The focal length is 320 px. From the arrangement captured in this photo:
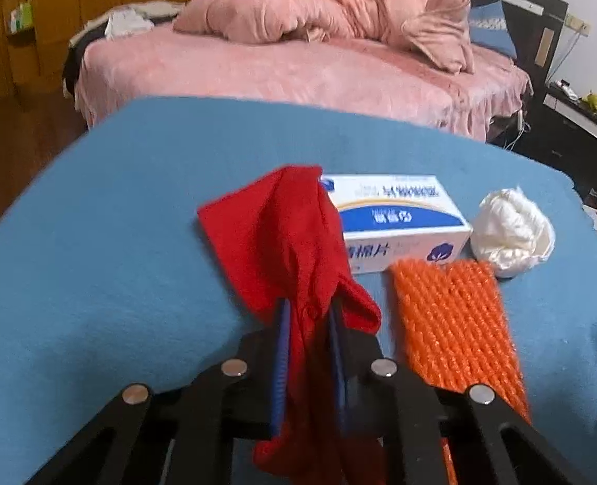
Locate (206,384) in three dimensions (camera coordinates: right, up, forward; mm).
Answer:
(-23, -35, 71)

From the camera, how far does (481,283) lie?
0.543 feet

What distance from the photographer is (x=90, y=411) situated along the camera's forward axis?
0.111 metres

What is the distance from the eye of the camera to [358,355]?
8.5cm

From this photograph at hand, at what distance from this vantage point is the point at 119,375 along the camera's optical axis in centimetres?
12.7

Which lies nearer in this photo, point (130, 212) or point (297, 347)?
point (297, 347)

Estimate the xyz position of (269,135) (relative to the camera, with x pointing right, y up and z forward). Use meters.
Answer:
(-0.028, 0.100, 0.289)

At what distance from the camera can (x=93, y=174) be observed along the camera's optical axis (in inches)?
9.18

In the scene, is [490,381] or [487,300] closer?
[490,381]

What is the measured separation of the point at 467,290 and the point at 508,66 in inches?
68.81

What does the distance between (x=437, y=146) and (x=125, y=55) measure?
2.807 ft

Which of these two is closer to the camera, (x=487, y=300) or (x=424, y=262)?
(x=487, y=300)

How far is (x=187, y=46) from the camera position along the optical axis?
72.4cm

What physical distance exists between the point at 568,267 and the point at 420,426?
25.1 cm

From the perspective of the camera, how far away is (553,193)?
11.15 inches

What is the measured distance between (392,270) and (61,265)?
207 mm

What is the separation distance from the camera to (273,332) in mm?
95

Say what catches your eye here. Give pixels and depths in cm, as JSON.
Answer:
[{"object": "red cloth", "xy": [285, 232], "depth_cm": 13.9}]
